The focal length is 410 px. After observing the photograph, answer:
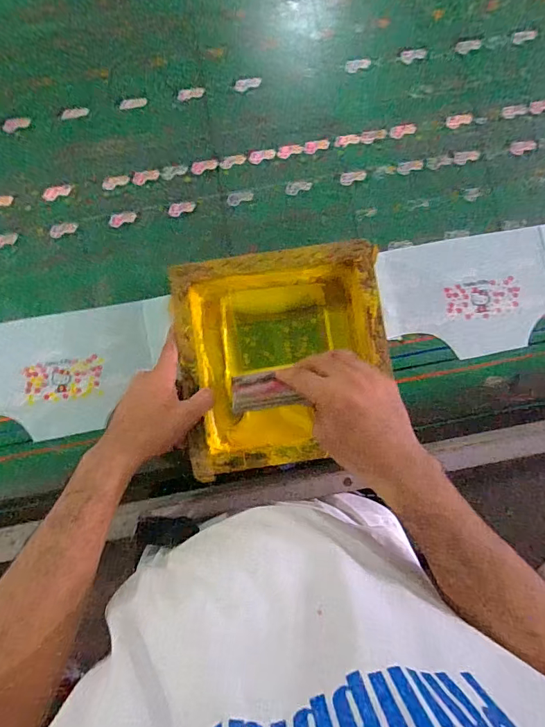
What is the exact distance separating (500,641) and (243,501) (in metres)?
0.293

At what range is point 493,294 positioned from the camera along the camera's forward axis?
531 mm

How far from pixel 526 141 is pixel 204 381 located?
21.07 inches

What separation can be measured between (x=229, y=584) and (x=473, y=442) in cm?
36.9

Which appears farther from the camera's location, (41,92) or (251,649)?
(41,92)

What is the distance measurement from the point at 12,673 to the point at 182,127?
1.971 ft

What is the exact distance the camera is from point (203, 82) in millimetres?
557

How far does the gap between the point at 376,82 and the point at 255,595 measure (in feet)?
2.058

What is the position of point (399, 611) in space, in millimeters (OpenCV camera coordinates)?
(90, 177, 295)

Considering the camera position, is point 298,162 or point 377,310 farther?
point 298,162

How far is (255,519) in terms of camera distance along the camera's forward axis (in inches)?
15.73

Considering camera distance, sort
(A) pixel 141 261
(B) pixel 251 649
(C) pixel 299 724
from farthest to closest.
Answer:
1. (A) pixel 141 261
2. (B) pixel 251 649
3. (C) pixel 299 724

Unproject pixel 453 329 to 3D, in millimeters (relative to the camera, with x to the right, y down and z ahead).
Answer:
(230, -43, 524)

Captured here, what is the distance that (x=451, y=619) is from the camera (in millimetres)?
322

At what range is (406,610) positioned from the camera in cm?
30.3

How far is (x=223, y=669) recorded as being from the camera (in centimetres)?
23.9

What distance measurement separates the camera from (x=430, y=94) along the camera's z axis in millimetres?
560

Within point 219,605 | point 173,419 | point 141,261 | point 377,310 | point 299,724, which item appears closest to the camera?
point 299,724

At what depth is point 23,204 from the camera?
53.6 cm

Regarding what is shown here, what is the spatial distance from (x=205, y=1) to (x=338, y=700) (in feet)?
2.498

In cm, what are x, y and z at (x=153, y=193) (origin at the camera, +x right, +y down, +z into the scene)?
(-15.5, -22.1, 53.9)

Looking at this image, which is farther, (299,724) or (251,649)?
(251,649)

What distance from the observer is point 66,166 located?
1.796ft
